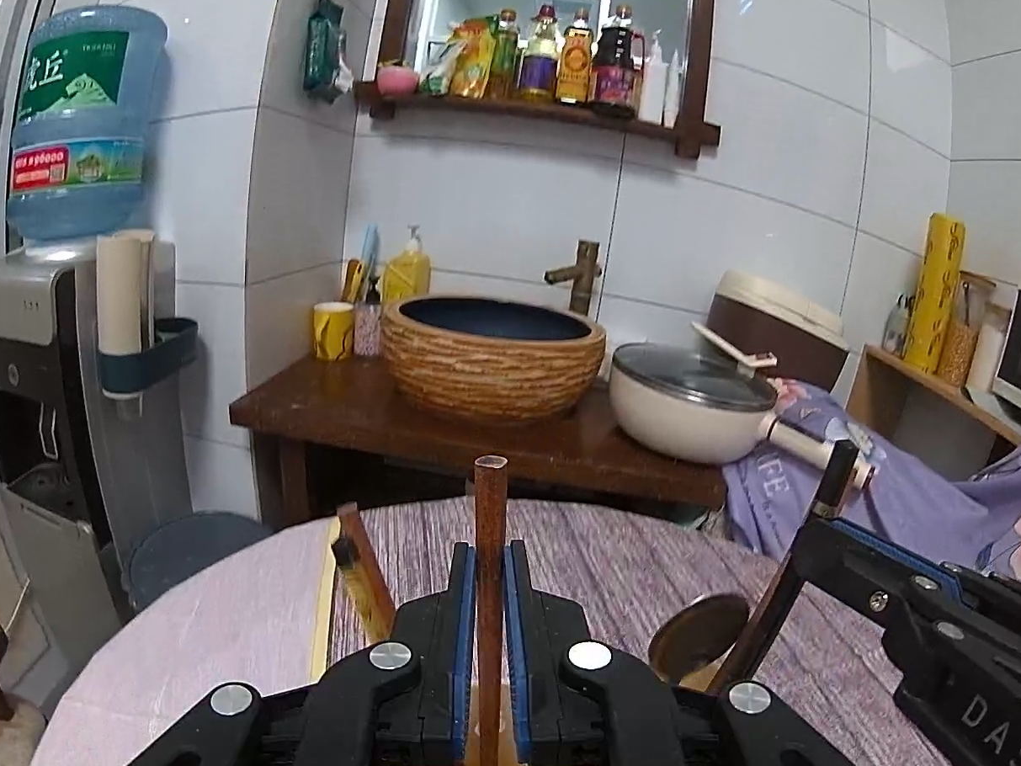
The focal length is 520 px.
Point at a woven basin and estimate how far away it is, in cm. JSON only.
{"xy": [493, 363], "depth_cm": 72.2}
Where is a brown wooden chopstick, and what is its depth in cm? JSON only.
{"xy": [491, 506], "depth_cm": 11.5}
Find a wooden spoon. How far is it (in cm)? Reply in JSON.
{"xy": [695, 628], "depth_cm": 18.2}
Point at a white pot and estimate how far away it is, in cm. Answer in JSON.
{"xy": [695, 405], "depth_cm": 68.8}
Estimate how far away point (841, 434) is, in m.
0.661
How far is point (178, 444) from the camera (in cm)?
86.7
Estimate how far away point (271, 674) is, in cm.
32.5
